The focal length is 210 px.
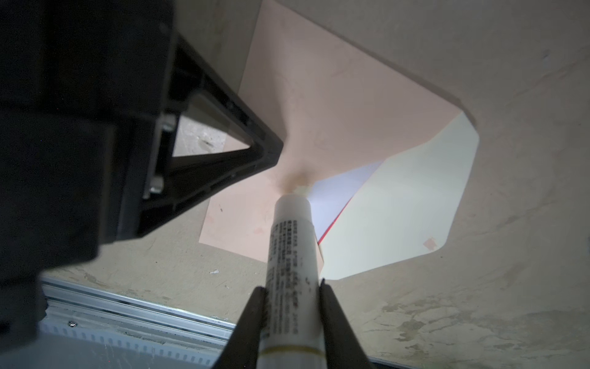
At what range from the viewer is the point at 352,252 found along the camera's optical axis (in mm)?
172

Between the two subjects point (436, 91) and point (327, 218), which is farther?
point (327, 218)

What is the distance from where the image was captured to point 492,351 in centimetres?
25.7

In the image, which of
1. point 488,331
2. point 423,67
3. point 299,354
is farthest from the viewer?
point 488,331

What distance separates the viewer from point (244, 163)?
0.349 feet

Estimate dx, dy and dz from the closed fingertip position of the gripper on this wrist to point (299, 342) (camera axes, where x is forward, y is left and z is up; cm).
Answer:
(-3.1, -0.3, 0.5)

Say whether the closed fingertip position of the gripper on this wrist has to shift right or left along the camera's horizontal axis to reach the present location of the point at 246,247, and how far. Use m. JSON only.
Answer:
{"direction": "left", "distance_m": 0.037}

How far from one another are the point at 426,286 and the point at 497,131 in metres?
0.143

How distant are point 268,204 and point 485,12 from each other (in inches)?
5.73

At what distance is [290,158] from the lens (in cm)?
13.0

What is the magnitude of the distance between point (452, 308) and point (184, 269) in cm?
27.0

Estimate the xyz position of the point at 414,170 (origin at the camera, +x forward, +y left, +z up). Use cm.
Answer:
(13.1, -7.8, 0.7)

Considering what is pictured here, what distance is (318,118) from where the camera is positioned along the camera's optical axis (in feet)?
0.383

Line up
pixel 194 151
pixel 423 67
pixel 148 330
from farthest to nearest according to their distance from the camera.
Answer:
pixel 148 330 > pixel 194 151 > pixel 423 67

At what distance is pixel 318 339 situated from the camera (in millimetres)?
65

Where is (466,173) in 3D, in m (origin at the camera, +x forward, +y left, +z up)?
(0.132, -0.111, 0.005)

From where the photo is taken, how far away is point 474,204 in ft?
0.475

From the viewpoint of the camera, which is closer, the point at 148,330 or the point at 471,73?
the point at 471,73

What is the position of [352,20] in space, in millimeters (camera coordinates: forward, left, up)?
(95, -28, 69)

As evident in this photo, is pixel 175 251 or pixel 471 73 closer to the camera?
pixel 471 73

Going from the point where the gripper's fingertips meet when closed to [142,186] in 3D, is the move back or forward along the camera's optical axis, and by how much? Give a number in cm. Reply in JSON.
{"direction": "back", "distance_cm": 3.3}

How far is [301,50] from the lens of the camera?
101mm

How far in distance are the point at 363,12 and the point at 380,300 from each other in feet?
0.738

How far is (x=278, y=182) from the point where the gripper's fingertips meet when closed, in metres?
0.068

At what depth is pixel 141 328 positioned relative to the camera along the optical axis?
26.0 centimetres

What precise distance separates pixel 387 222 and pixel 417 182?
3.6cm

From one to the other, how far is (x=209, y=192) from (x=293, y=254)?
45 mm
